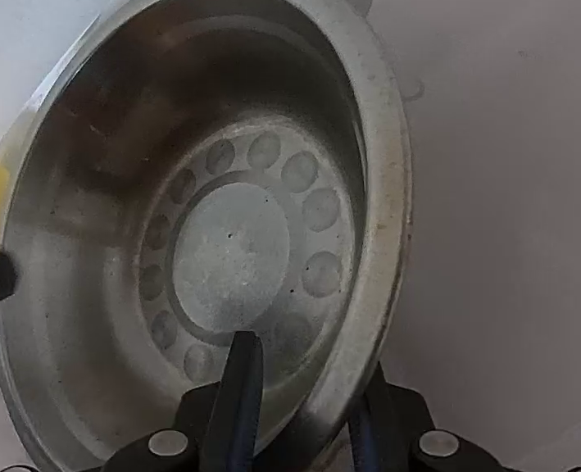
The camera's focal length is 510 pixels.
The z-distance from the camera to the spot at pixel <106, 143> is 7.2 inches.
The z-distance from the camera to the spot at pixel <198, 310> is 6.8 inches.
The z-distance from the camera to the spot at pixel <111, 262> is 7.4 inches.
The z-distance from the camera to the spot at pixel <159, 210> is 7.3 inches.
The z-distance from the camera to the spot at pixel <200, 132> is 6.9 inches.
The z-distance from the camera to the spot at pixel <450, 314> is 5.2 inches.
